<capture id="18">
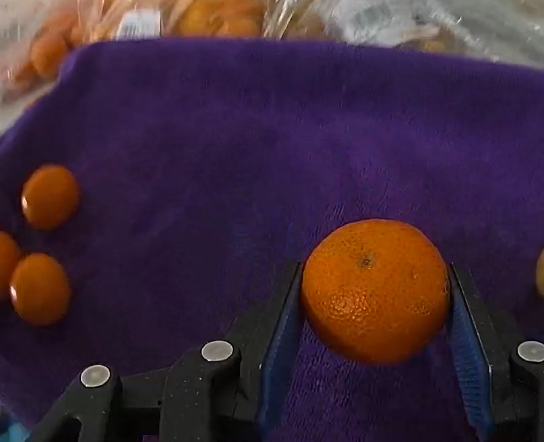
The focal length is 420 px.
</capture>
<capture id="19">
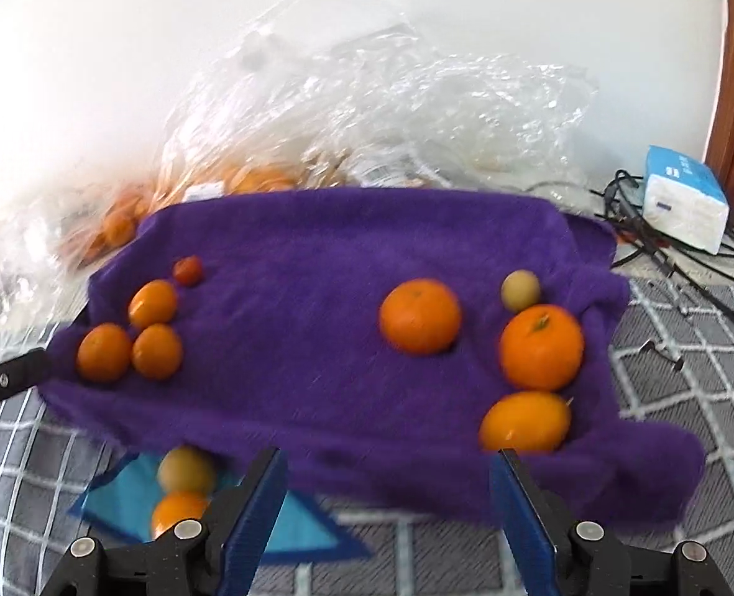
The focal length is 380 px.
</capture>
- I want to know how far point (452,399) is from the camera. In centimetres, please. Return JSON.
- {"result_cm": 17.7}
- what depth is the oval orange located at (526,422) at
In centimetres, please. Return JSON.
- {"result_cm": 13.7}
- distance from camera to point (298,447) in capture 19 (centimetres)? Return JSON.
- {"result_cm": 13.5}
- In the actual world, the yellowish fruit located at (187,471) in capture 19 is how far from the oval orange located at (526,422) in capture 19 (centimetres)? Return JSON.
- {"result_cm": 14.7}
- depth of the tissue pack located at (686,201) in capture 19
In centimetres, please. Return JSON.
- {"result_cm": 25.3}
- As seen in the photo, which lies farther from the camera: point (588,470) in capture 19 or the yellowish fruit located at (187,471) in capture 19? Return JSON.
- {"result": "yellowish fruit located at (187,471) in capture 19"}
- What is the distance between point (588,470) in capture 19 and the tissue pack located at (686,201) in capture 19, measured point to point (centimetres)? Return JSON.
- {"result_cm": 29.9}
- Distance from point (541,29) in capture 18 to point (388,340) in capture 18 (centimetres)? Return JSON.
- {"result_cm": 20.8}
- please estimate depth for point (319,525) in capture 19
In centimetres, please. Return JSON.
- {"result_cm": 14.2}
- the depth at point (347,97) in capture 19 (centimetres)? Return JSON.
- {"result_cm": 34.4}
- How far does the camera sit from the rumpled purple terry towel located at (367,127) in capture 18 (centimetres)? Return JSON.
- {"result_cm": 19.1}
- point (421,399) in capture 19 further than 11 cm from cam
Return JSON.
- {"result": true}
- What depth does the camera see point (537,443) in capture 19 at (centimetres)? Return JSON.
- {"result_cm": 13.2}
